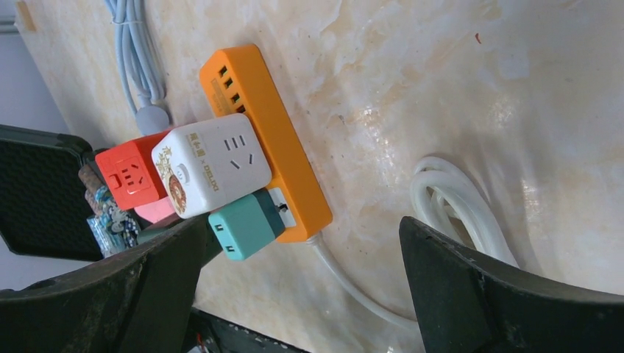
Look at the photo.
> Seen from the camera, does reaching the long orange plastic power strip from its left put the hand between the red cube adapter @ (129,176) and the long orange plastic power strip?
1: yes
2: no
1: yes
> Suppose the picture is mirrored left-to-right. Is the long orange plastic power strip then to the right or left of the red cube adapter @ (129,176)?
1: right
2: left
2: left
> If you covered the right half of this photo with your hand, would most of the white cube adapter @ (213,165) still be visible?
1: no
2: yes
2: yes
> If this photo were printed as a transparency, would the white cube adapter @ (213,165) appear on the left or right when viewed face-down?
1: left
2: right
2: right
